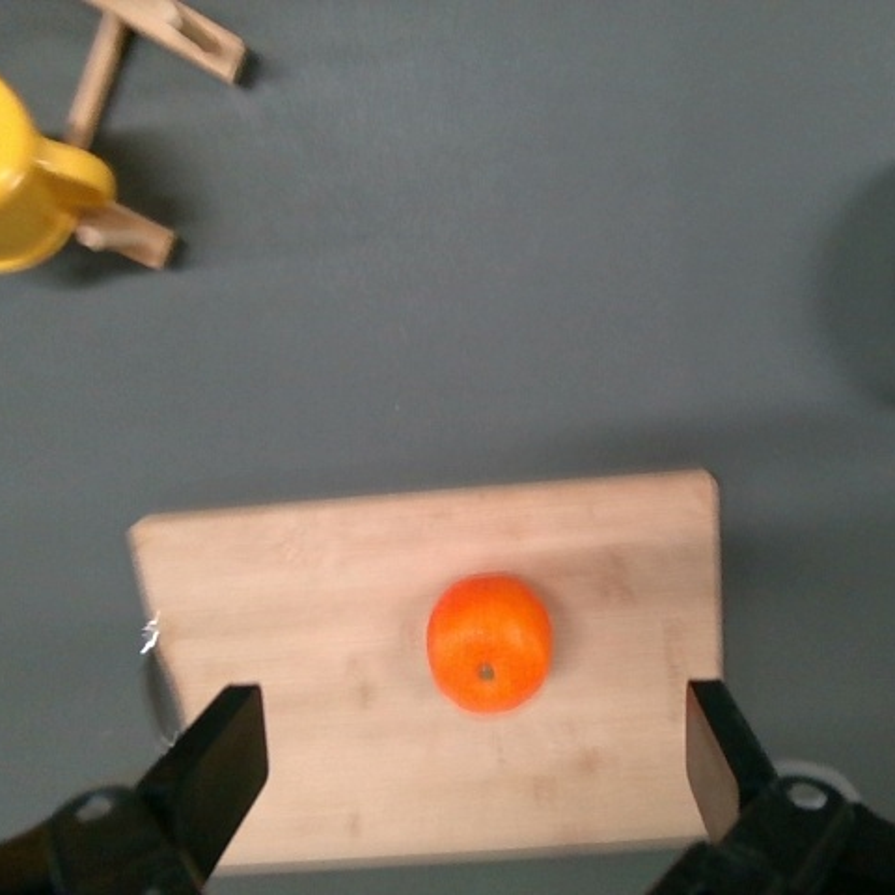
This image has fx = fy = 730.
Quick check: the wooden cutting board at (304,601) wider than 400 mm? no
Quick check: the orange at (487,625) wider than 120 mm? no
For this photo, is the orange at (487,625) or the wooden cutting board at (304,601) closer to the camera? the orange
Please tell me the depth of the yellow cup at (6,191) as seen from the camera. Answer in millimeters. 286 mm
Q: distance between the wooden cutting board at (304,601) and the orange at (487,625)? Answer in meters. 0.123 m
